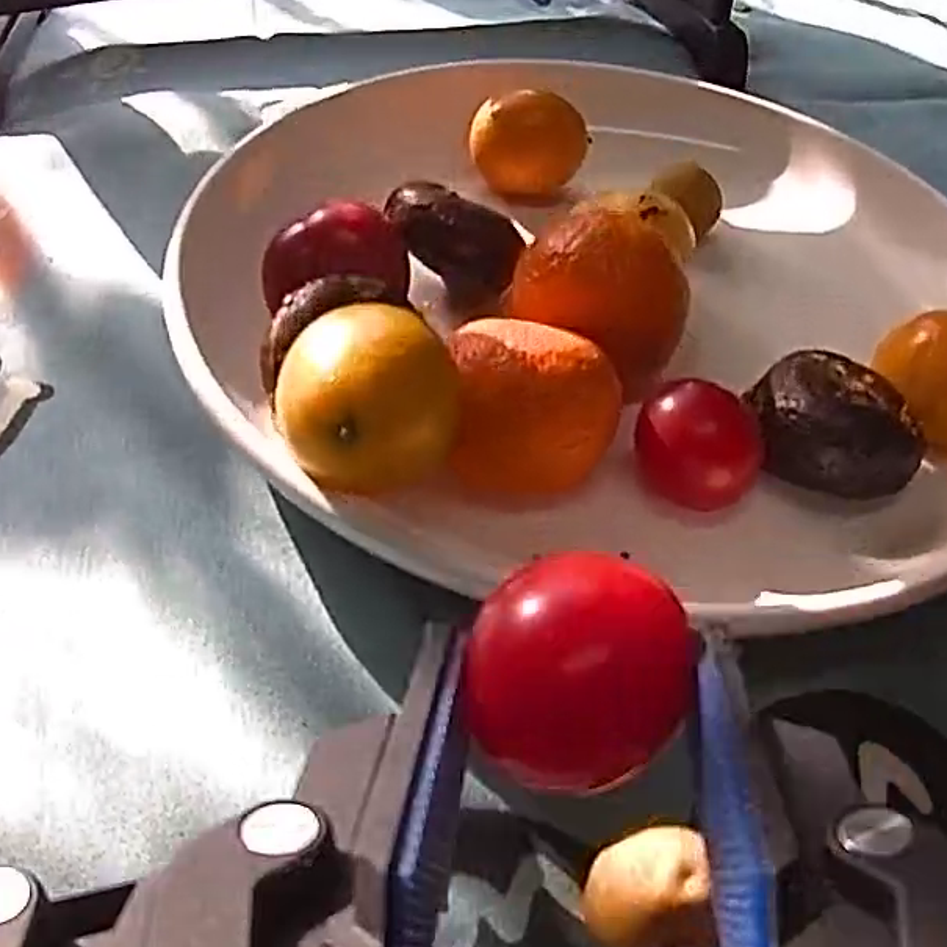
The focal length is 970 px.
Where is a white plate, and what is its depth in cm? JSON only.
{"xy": [828, 248], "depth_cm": 33.8}
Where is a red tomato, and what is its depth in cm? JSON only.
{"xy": [576, 686], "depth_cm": 10.7}
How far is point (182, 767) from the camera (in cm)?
17.0
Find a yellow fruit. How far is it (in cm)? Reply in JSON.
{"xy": [368, 390], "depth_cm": 17.5}
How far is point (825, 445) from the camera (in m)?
0.226
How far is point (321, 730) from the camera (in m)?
0.182
